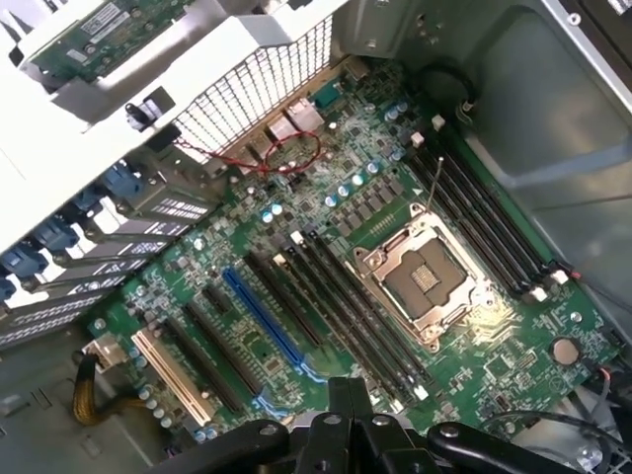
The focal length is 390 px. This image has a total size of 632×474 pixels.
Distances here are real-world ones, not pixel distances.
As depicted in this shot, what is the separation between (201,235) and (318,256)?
3.63 inches

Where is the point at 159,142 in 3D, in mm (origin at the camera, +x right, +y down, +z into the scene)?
(-69, -44, 170)

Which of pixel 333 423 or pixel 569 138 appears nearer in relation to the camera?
pixel 333 423

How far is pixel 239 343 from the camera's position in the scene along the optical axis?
30.3cm

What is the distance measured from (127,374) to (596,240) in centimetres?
34.9

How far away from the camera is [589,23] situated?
15.2 centimetres

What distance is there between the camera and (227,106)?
217mm

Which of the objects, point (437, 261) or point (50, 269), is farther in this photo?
point (437, 261)

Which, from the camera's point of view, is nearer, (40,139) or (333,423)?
(333,423)

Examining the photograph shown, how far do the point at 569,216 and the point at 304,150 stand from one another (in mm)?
191

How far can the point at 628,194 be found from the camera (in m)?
0.198

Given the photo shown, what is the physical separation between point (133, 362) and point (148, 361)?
0.051ft

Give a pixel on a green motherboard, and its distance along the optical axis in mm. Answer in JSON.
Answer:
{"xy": [326, 198], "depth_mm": 294}

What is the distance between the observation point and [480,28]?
207 mm

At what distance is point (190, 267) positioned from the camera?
0.303 meters

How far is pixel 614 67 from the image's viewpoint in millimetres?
153

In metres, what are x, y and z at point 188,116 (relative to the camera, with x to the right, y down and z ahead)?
(-0.064, -0.063, 0.195)

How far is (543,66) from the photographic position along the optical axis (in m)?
0.187
